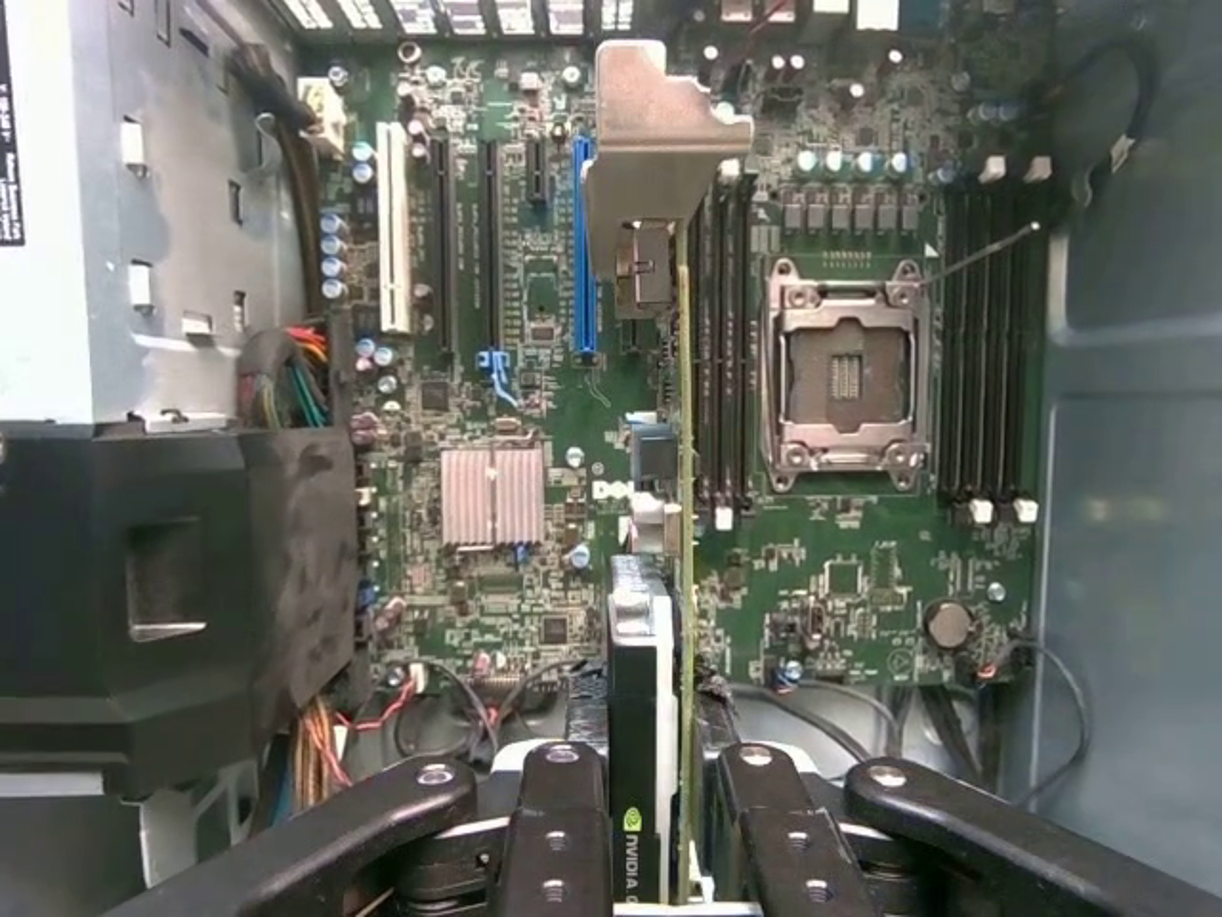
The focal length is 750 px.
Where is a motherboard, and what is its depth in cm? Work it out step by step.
Location: (497, 499)
Edge pixels: (355, 365), (1038, 339)
Apparent size = √((1038 − 355)² + (365 − 339)²) = 683 px
Real size ≈ 30.3 cm
Depth = focal length × real size ÷ apparent size = 750 × 30.3 ÷ 683 = 33.3 cm
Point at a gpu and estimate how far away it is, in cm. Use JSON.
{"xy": [648, 631], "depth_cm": 12.6}
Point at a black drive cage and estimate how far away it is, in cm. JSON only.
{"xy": [170, 575], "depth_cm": 20.5}
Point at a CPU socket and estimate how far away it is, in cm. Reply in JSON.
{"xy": [841, 373], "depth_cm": 33.4}
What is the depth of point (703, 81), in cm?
32.5
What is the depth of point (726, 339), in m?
0.331
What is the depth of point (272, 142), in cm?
28.1
